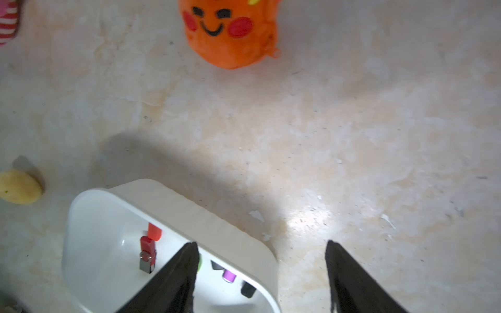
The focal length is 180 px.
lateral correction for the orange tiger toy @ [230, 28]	Left by 2.0 cm.
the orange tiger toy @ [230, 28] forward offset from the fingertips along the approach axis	9.7 cm.
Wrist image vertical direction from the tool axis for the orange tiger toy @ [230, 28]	Up.
